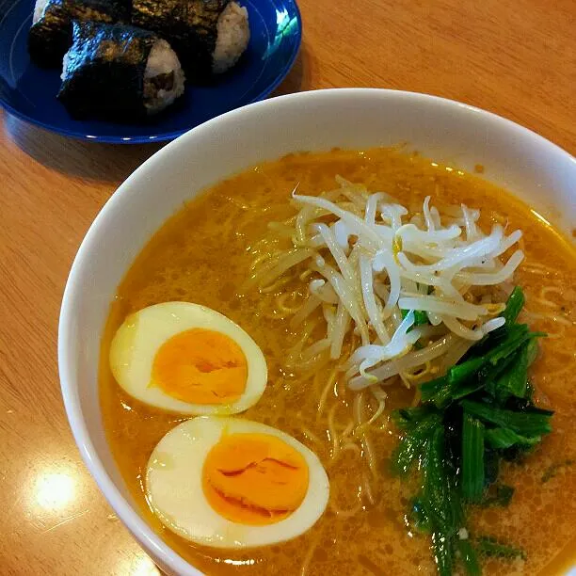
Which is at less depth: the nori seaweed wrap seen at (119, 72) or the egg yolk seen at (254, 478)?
egg yolk
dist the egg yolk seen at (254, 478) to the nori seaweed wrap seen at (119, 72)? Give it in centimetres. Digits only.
18.3
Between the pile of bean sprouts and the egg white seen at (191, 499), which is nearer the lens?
egg white
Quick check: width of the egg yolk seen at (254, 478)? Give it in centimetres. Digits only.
3.1
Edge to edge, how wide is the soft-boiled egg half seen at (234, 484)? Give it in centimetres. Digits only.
3.8
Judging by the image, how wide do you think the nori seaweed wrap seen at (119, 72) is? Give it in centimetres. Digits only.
4.9
